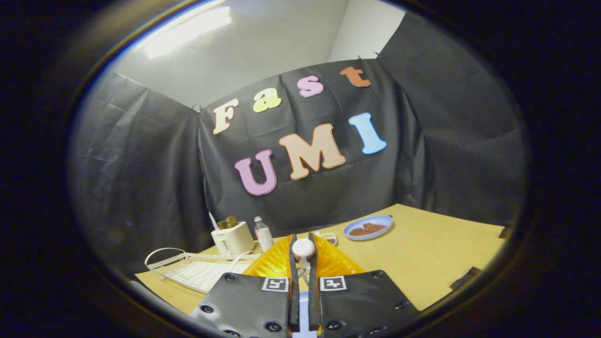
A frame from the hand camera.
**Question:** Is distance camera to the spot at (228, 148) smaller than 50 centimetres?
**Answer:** no

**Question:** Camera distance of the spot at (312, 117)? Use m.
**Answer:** Roughly 0.974 metres from the viewpoint.

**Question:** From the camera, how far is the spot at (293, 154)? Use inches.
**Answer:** It's roughly 38.4 inches from the lens.

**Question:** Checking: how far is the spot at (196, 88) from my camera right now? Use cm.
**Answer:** The depth is 114.6 centimetres.

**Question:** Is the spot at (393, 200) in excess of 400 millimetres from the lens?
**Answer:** yes

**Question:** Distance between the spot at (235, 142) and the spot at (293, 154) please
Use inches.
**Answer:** Straight line: 18.8 inches.

